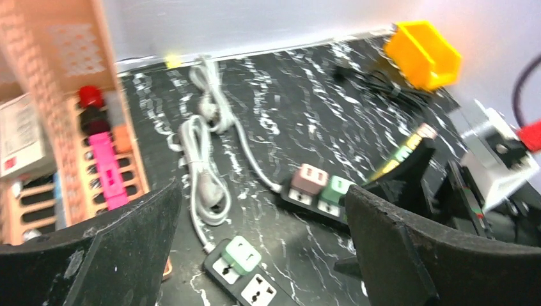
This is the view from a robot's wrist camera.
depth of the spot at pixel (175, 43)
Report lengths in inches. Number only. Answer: 20.7
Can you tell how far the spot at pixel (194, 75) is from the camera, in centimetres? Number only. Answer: 52.2
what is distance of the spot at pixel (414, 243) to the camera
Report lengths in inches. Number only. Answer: 3.2
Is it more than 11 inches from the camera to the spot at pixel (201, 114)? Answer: Yes
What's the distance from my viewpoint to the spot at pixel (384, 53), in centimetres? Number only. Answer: 75.5
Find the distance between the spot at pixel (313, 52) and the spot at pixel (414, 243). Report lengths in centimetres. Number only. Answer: 65.3
